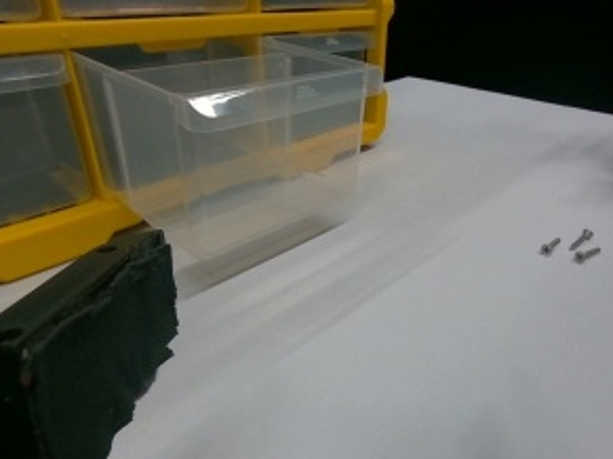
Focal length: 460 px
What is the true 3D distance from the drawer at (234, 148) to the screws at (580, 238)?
approximately 22.8 cm
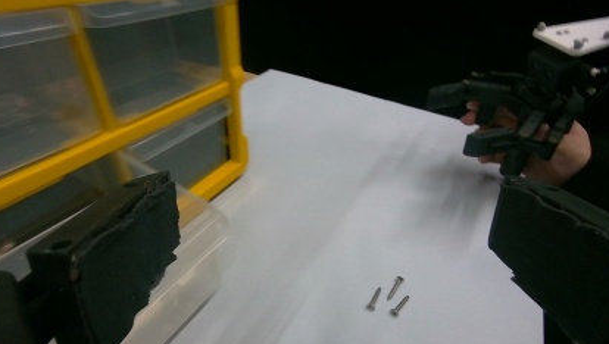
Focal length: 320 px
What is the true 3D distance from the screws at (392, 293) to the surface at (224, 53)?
approximately 26.4 cm
